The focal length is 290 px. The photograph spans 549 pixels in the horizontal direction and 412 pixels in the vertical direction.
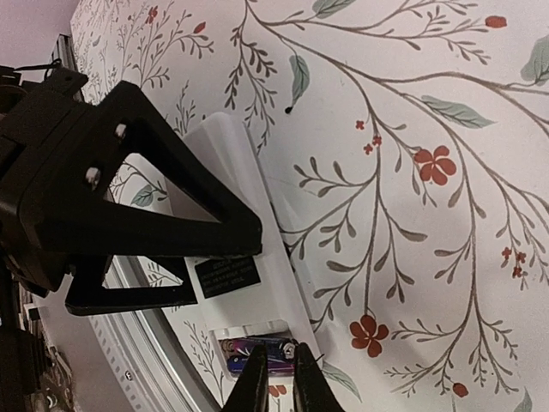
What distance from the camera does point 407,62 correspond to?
0.326ft

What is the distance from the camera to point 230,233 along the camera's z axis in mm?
106

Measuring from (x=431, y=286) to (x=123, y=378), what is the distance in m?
0.289

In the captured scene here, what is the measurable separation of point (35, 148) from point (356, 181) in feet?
0.370

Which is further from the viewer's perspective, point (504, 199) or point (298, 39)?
point (298, 39)

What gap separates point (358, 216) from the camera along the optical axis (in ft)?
0.371

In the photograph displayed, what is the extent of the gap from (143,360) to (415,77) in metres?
0.274

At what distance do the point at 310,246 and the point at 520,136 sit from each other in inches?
3.81

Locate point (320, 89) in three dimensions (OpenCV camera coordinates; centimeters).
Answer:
(2.0, -5.0, 12.1)

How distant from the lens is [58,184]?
0.207 feet

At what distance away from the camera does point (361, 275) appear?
11.2 cm

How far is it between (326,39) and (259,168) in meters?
0.069

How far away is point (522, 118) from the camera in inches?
2.99

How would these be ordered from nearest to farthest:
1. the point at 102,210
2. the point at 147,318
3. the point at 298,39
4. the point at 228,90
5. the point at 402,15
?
1. the point at 102,210
2. the point at 402,15
3. the point at 298,39
4. the point at 228,90
5. the point at 147,318

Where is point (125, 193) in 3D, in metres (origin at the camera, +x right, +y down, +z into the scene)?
(-0.119, -0.008, 0.211)

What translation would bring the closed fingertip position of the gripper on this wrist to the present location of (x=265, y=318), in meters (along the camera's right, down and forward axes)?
(-0.006, -0.005, 0.023)

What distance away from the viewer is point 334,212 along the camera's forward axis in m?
0.118

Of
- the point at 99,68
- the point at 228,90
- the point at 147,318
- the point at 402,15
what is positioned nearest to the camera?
the point at 402,15

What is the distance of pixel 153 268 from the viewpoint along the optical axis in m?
0.190

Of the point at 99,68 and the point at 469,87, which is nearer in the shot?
the point at 469,87

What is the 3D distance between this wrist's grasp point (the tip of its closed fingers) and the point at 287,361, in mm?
25

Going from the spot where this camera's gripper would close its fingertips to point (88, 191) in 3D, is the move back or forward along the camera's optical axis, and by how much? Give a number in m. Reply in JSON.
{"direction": "back", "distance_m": 0.023}

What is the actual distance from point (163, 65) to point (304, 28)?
0.376ft

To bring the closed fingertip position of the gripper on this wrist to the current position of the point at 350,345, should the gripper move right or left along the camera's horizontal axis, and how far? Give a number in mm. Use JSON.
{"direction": "right", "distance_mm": 31}

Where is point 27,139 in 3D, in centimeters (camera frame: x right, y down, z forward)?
(-7.4, -1.9, 6.4)

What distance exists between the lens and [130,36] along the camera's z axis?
0.220 metres

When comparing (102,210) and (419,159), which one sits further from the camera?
(419,159)
